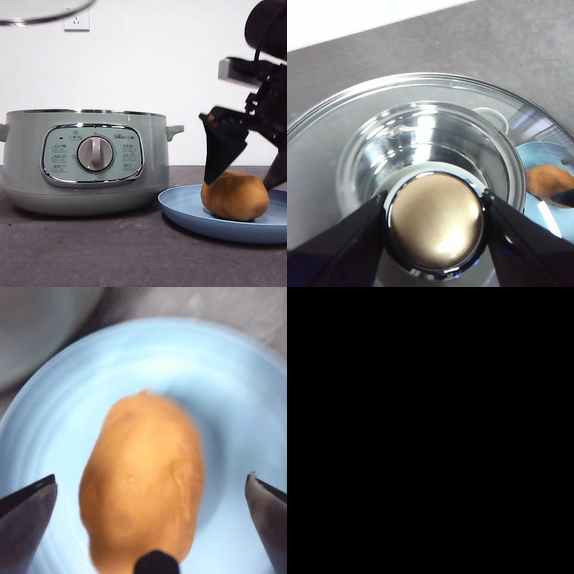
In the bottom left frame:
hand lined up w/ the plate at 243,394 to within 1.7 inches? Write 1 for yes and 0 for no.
0
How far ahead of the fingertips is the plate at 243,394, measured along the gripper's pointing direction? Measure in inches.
~2.0 inches
